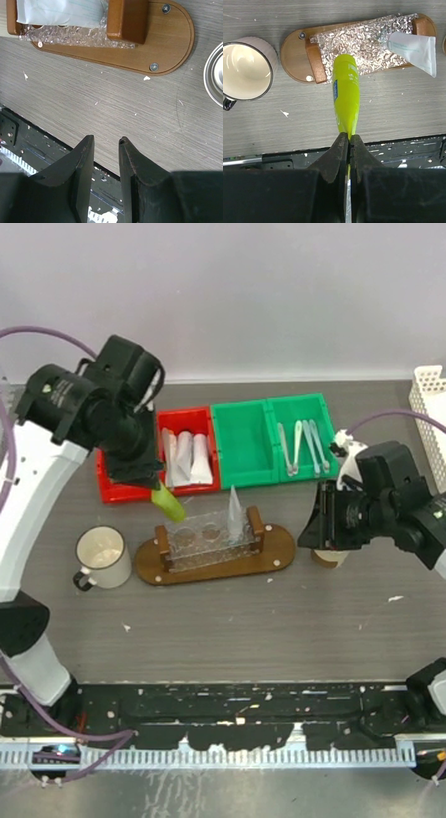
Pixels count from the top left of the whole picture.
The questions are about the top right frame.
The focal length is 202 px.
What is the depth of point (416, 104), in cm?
49.8
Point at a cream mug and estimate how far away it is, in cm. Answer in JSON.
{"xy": [240, 70], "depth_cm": 35.6}
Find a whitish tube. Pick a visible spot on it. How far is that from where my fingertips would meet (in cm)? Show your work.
Where the fingertips would meet: at (348, 137), depth ≈ 14.9 cm
Whitish tube: at (412, 45), depth ≈ 25.6 cm
Ahead = object depth - fingertip depth = 25.6 - 14.9 = 10.7 cm
Right of the fingertips ≈ 8.1 cm
Down from the fingertips ≈ -10.4 cm
Straight-line distance = √(ahead² + right² + down²) = √(10.7² + 8.1² + (-10.4)²) = 17.0 cm
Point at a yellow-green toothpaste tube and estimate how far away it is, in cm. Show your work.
Pixel: (346, 93)
Edge pixels: (333, 98), (359, 96)
Apparent span = √((359 - 333)² + (98 - 96)²) = 26 px
Physical span ≈ 2.1 cm
Distance = focal length × physical span / apparent span = 202 × 2.1 / 26 = 16.3 cm
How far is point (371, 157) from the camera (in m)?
0.094
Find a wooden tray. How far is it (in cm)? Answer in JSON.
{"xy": [294, 51], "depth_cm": 36.2}
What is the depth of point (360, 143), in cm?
11.5
